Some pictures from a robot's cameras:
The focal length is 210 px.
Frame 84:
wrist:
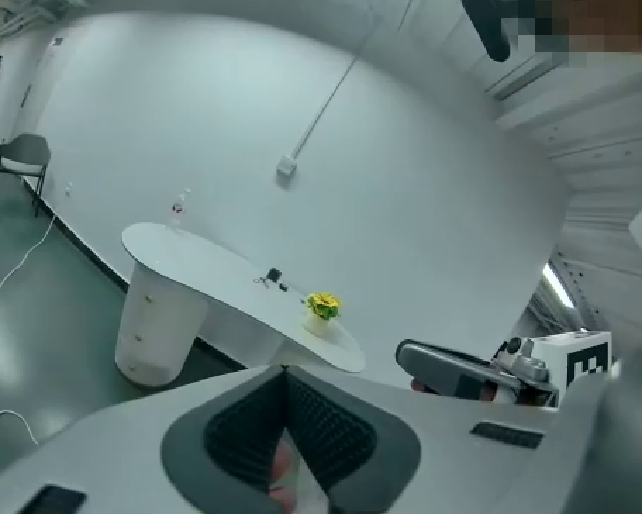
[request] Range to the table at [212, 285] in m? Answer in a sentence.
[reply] By my estimate, the table at [212, 285] is 0.726 meters from the camera.
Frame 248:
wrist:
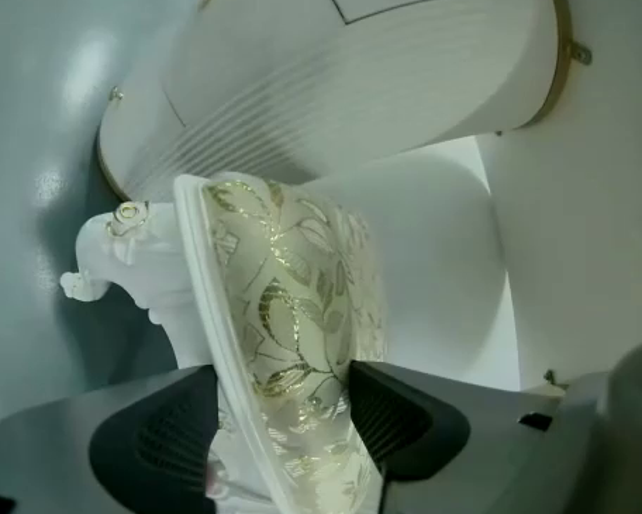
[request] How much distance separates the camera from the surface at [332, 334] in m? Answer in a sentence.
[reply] Along the camera's viewing axis, the surface at [332, 334] is 0.093 meters out.
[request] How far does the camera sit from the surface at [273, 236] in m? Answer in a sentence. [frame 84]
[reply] The surface at [273, 236] has a depth from the camera of 1.198 meters.
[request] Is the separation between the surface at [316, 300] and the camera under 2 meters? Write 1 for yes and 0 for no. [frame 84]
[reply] 1
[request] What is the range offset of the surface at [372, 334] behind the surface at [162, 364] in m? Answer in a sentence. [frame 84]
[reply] Depth-wise, the surface at [372, 334] exceeds the surface at [162, 364] by 0.516 meters.
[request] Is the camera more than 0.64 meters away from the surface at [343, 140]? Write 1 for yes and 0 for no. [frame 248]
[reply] 0
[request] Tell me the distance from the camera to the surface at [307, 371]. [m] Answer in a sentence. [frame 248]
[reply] The distance between the camera and the surface at [307, 371] comes out to 0.081 meters.
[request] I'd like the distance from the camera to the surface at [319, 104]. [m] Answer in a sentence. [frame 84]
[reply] The distance from the camera to the surface at [319, 104] is 1.095 meters.
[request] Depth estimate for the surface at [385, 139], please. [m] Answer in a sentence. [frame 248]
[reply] The distance between the camera and the surface at [385, 139] comes out to 0.275 meters.
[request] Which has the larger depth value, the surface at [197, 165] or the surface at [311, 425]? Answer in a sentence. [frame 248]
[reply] Between the surface at [197, 165] and the surface at [311, 425], the greater distance from the camera belongs to the surface at [197, 165].
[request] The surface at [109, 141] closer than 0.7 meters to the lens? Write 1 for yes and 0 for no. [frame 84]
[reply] 0
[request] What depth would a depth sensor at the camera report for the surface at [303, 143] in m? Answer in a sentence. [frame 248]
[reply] The photo places the surface at [303, 143] at a depth of 0.268 meters.
